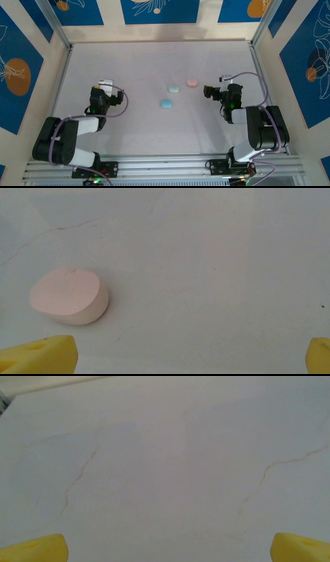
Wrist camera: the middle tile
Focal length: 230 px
Left/right offset of the pink case near [69, 295] with respect to the end effector?
A: right 90 mm
B: left 90 mm
Answer: B
How far in the gripper's pointing direction does the pink case near [69, 295] lie beyond the fingertips?
A: 46 mm
B: 73 mm
Answer: B
